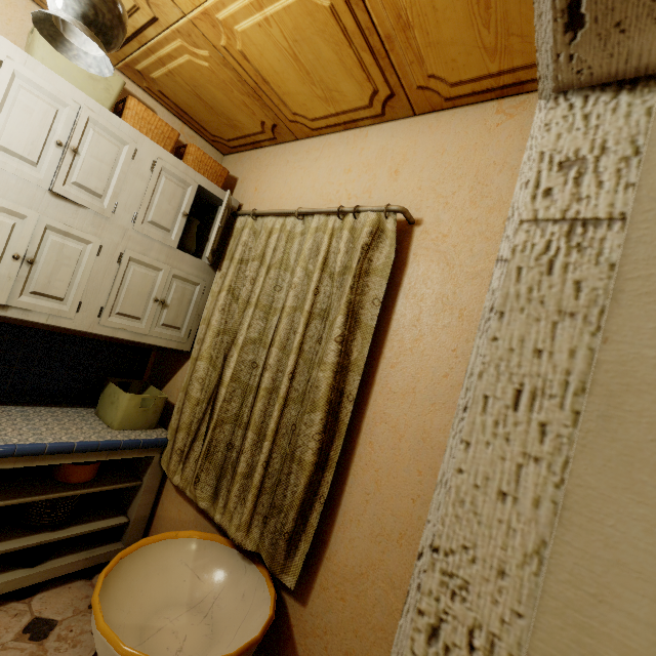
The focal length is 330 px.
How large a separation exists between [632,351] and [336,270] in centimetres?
130

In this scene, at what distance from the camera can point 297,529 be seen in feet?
4.63

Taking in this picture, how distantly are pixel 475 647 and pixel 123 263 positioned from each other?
2091 millimetres

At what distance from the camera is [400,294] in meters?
1.52

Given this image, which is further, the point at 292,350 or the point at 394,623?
the point at 292,350

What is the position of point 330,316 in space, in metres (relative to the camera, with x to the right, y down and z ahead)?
(0.01, -0.06, 1.56)

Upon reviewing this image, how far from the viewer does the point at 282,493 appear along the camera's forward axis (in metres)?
1.45

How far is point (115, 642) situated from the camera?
103 cm

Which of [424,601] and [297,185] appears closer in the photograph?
[424,601]

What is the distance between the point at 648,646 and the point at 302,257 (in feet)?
5.46

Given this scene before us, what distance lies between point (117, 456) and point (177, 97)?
2.26m

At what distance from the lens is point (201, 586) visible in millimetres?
1535

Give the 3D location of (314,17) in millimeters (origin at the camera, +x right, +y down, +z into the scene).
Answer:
(-57, -1280, 1354)

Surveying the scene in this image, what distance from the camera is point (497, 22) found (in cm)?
117

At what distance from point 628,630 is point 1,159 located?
88.6 inches

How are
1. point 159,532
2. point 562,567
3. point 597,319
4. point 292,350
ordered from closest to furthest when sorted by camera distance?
point 562,567 < point 597,319 < point 292,350 < point 159,532

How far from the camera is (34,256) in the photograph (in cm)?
153

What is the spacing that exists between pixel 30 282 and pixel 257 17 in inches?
62.3

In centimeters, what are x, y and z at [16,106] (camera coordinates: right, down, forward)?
(-133, -95, 140)

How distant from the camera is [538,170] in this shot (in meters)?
0.51

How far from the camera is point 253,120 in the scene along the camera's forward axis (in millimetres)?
2133

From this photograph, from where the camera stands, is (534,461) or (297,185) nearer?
(534,461)

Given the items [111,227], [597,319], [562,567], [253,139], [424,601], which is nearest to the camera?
[562,567]
